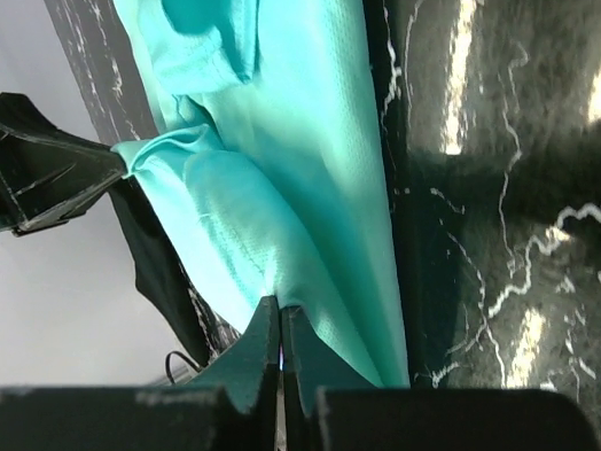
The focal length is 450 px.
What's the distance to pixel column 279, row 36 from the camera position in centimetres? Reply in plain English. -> Depth: 16.4cm.
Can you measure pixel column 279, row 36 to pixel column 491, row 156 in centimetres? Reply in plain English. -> Around 8.7cm, point to point.
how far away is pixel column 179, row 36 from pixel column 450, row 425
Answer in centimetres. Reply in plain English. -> Just about 18.4cm.
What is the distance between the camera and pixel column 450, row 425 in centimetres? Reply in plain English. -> It's 3.2cm away.
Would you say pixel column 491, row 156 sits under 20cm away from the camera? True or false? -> True.
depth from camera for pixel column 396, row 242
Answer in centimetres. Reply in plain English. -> Roughly 17.4cm from the viewpoint.
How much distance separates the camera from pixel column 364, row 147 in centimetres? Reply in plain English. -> About 14.8cm from the camera.
